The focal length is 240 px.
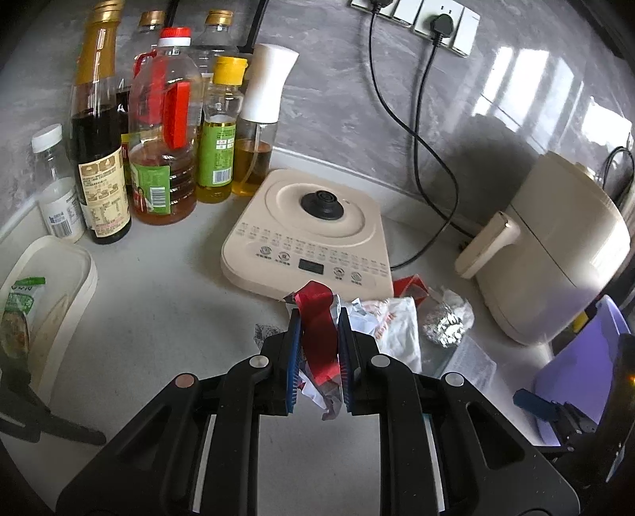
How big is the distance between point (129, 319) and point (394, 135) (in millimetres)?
395

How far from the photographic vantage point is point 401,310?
212 millimetres

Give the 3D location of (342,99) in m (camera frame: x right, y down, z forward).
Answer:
(0.036, -0.221, 0.294)

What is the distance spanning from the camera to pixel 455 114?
280mm

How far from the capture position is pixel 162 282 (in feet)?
0.64

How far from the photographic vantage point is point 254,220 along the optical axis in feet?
0.82

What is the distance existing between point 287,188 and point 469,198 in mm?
316

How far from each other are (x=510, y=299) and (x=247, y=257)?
1.109 ft

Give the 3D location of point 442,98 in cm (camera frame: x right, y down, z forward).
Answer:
(18.3, -22.8, 26.8)

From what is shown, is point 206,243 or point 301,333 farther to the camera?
point 206,243

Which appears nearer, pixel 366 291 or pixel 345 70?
pixel 366 291

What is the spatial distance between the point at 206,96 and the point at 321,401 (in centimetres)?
29.2

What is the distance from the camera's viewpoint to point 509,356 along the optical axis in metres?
0.24

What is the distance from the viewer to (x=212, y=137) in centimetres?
23.5

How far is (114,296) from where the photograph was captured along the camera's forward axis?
163 millimetres

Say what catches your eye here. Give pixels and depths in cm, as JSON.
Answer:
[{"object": "crumpled red-and-white wrapper", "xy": [317, 333], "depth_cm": 10.7}, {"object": "counter", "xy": [166, 301], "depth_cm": 18.2}]

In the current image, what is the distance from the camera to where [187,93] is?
16.0 centimetres

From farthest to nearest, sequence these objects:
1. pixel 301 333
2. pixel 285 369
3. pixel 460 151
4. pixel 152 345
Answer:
pixel 460 151, pixel 152 345, pixel 301 333, pixel 285 369
